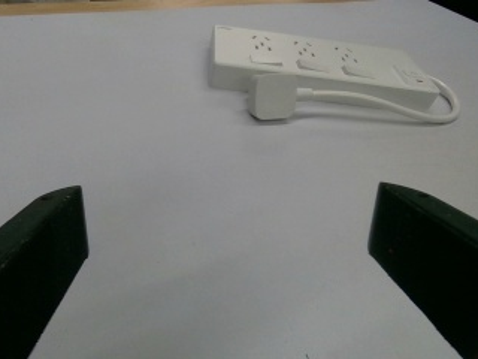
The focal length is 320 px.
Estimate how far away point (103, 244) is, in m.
0.172
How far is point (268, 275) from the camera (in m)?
0.171
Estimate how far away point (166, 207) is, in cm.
19.5
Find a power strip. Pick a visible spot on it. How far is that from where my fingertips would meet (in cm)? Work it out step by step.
Where the fingertips would meet: pixel (223, 198), depth ≈ 11.2 cm
Power strip: pixel (332, 65), depth ≈ 30.6 cm
Forward = object depth - fingertip depth = 30.6 - 11.2 = 19.4 cm
Right of the fingertips ≈ 12.2 cm
Down from the fingertips ≈ -11.5 cm
Straight-line distance = sqrt(forward^2 + right^2 + down^2) = sqrt(19.4^2 + 12.2^2 + (-11.5)^2) = 25.6 cm
